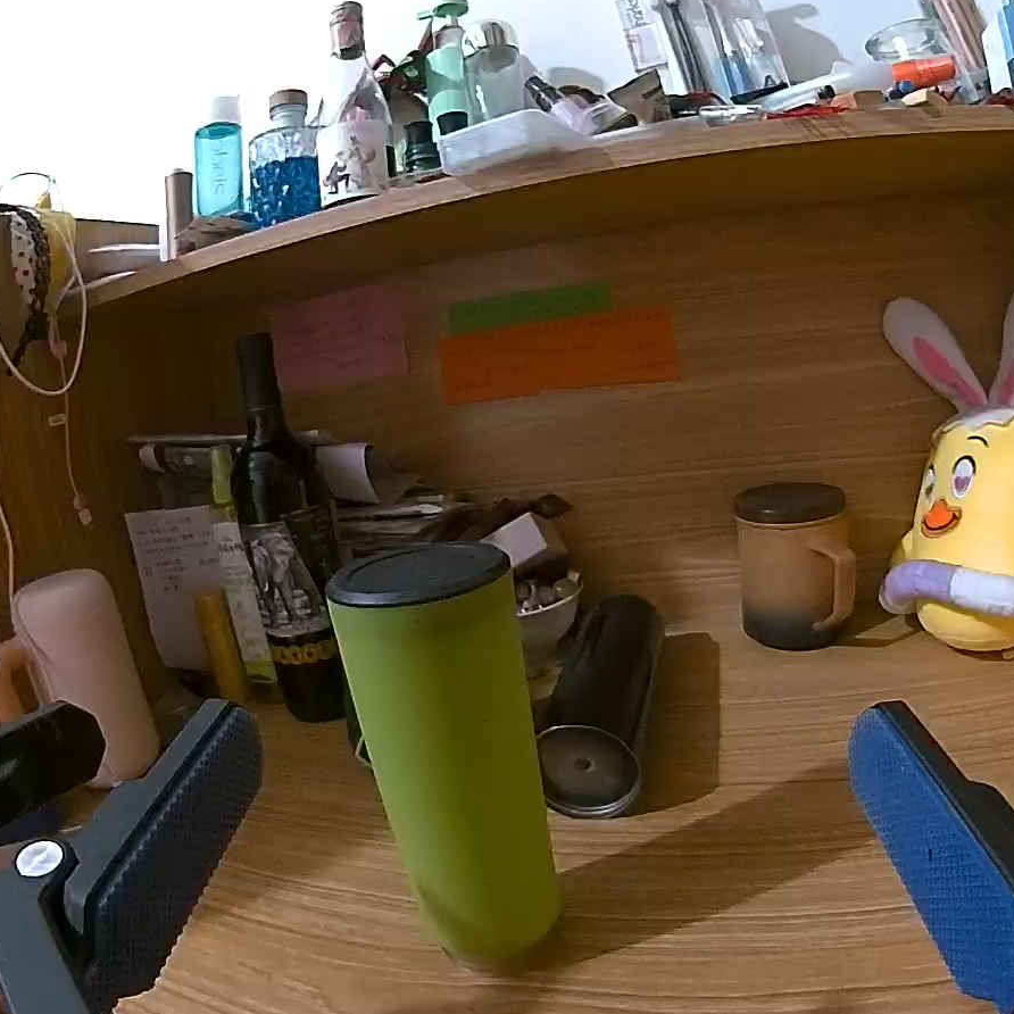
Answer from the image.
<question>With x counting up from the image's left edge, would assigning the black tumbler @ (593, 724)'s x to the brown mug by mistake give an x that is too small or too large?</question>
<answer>Too small</answer>
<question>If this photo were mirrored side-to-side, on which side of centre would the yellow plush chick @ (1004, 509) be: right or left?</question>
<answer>Left</answer>
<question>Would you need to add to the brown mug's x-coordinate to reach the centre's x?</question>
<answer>No</answer>
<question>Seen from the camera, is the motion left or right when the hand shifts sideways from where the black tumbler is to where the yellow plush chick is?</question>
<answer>Right</answer>
